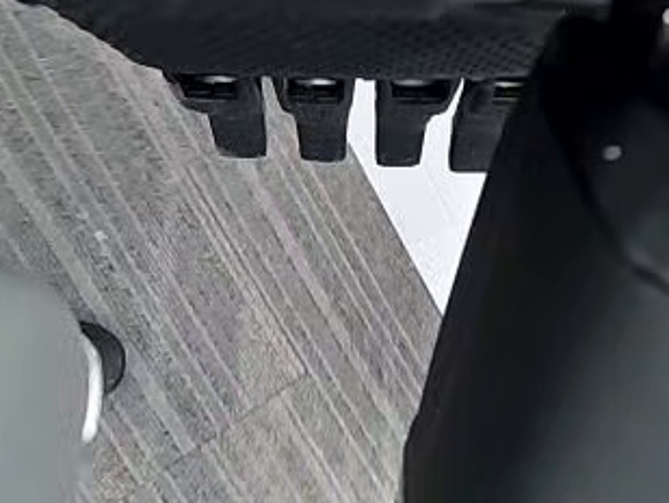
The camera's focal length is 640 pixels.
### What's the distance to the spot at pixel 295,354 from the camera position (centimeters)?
~56.6 cm

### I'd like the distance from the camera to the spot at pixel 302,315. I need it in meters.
~0.573 m

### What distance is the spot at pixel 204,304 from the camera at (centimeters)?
~54.4 cm

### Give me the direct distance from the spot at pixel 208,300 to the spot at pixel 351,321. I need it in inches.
~5.2 in

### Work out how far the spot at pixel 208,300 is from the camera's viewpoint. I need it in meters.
~0.546 m

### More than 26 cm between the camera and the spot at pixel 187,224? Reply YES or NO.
YES

